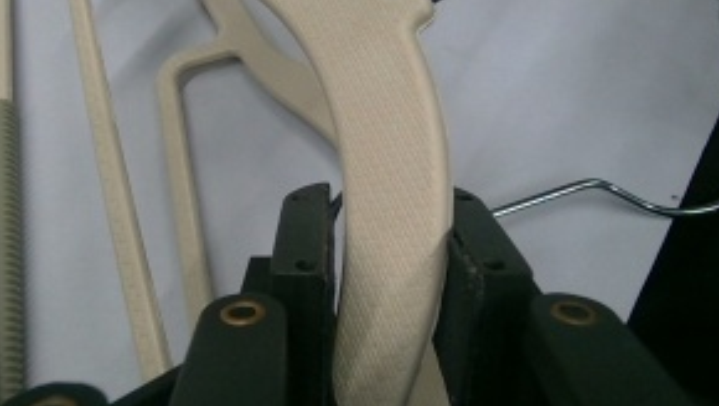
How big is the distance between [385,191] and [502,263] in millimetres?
19

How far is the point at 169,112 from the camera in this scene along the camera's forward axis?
0.500 feet

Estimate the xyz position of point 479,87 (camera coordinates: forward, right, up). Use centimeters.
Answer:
(15.7, 3.4, 3.3)

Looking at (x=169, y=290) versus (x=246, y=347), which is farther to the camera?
(x=169, y=290)

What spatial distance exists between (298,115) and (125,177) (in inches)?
2.02

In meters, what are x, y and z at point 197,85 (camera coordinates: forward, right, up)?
(0.159, -0.049, 0.036)

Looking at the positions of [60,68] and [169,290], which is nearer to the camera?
[169,290]

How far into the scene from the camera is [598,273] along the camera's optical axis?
13.4 centimetres

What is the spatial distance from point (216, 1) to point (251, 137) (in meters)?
0.051

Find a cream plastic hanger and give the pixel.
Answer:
(380,102)

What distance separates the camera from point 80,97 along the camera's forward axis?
159 millimetres

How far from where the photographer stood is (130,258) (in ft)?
0.442

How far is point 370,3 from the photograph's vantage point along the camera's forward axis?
86mm

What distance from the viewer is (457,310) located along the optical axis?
7.7 centimetres

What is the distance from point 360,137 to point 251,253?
6.6cm

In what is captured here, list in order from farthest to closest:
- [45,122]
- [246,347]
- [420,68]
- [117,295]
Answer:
[45,122]
[117,295]
[420,68]
[246,347]

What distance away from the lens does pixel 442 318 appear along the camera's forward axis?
8.2 cm

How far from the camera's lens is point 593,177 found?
0.145 m
